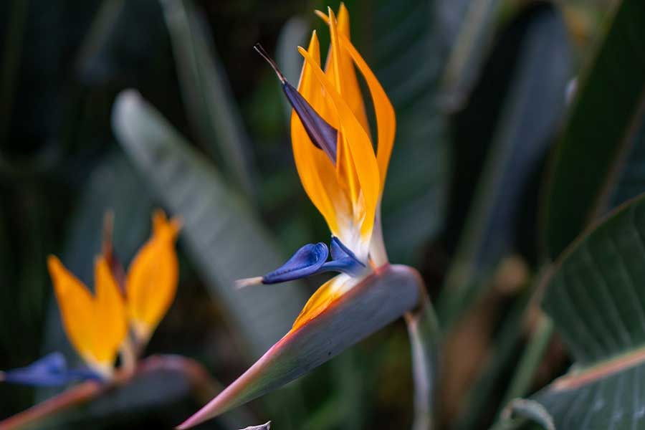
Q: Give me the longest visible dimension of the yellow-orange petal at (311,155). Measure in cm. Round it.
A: 10
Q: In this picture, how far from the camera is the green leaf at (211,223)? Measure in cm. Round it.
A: 79
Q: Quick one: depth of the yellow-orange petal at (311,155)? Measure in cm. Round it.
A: 55
